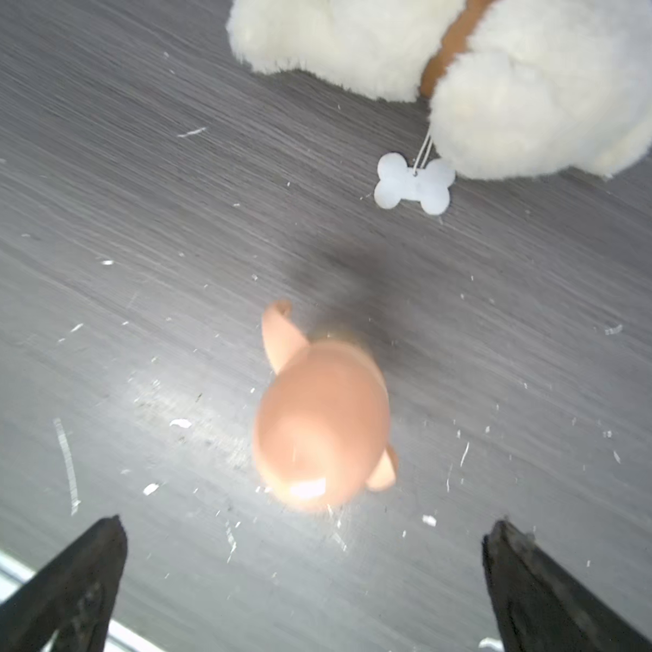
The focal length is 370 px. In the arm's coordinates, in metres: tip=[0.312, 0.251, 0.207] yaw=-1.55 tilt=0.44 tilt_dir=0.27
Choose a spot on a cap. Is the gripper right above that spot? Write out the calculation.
Cap: at (321, 429)
Spot straight below the gripper: (330, 467)
Error right in the picture ≈ -0.005 m
Error up in the picture ≈ 0.013 m
Picture right, in the arm's axes = (cos(yaw), sin(yaw)) = (cos(-1.55), sin(-1.55)) = (0.021, -1.000)
Picture up, in the arm's axes = (-sin(yaw), cos(yaw)) = (1.000, 0.021)
Move = error right · picture right + error up · picture up = -0.005 · (0.021, -1.000) + 0.013 · (1.000, 0.021) = (0.013, 0.005) m
Target = tip + move = (0.312, 0.251) + (0.013, 0.005) = (0.325, 0.256) m
Distance to move = √(0.013² + 0.005²) = 0.014 m
Lined up (within 0.02 m)? 0.014 < 0.02, so yes
